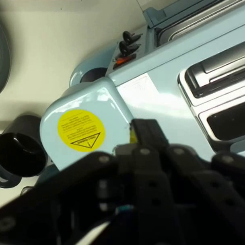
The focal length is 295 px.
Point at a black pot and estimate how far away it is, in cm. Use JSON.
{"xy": [21, 148], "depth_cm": 67.2}
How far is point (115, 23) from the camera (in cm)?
52.3
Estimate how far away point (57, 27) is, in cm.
54.7
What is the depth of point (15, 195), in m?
0.77
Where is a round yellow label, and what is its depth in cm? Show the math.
Pixel: (81, 130)
Edge pixels: (64, 113), (98, 147)
Apparent span = √((98 − 64)² + (147 − 113)²) = 48 px
True span ≈ 6.3 cm
Distance = focal length × true span / apparent span = 295 × 6.3 / 48 = 38.7 cm
